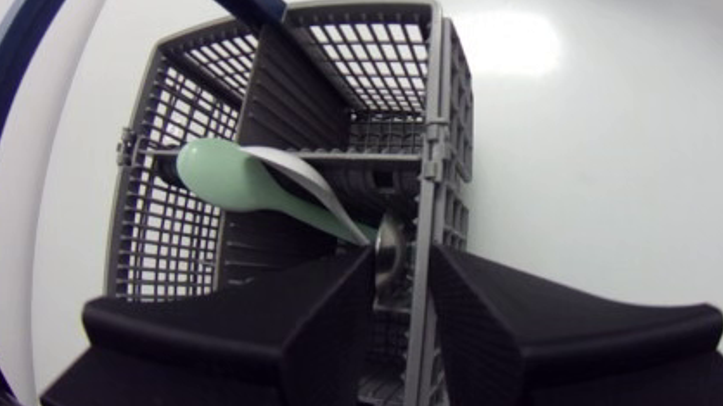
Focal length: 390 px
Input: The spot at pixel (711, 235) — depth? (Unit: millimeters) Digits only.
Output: 170
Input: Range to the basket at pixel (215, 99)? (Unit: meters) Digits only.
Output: 0.218
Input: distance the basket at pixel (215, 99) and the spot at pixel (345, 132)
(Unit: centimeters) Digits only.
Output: 8.2
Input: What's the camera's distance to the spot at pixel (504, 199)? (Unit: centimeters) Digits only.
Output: 22.0
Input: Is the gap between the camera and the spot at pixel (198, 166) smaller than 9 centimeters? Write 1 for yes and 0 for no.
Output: 0
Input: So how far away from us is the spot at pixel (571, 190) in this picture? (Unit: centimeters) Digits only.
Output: 20.7
